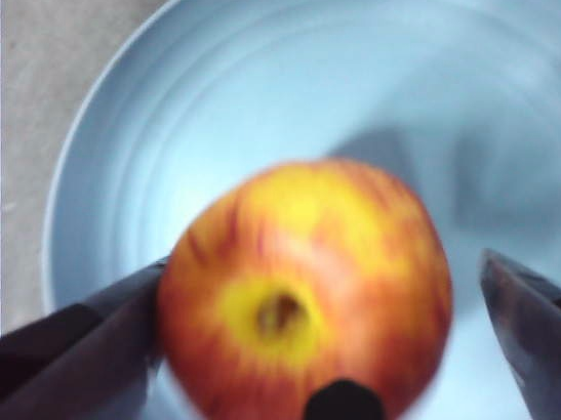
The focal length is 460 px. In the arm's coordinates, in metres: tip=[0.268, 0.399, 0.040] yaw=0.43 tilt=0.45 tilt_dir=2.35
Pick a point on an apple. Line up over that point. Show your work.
Apple: pixel (305, 302)
Spot straight below the gripper: (335, 261)
Error right in the image: about 0.002 m
Error up in the image: about -0.001 m
Image right, in the arm's axes = (cos(yaw), sin(yaw)) = (cos(0.43), sin(0.43)) = (0.909, 0.417)
Image up, in the arm's axes = (-sin(yaw), cos(yaw)) = (-0.417, 0.909)
Move = error right * image right + error up * image up = 0.002 * (0.909, 0.417) + (-0.001) * (-0.417, 0.909) = (0.002, 0.000) m
Goal = tip + move = (0.268, 0.399) + (0.002, 0.000) = (0.270, 0.399) m
Distance to move = sqrt(0.002^2 + 0.000^2) = 0.002 m
Lined up before the move (within 0.02 m)? 0.002 < 0.02, so yes
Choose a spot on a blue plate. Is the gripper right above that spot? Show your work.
Blue plate: pixel (309, 51)
Spot straight below the gripper: (335, 261)
Error right in the image: about -0.012 m
Error up in the image: about 0.067 m
Image right, in the arm's axes = (cos(yaw), sin(yaw)) = (cos(0.43), sin(0.43)) = (0.909, 0.417)
Image up, in the arm's axes = (-sin(yaw), cos(yaw)) = (-0.417, 0.909)
Move = error right * image right + error up * image up = -0.012 * (0.909, 0.417) + 0.067 * (-0.417, 0.909) = (-0.039, 0.056) m
Goal = tip + move = (0.268, 0.399) + (-0.039, 0.056) = (0.229, 0.455) m
Distance to move = sqrt((-0.039)^2 + 0.056^2) = 0.068 m
Lined up (within 0.02 m)? 0.068 >= 0.02, so no
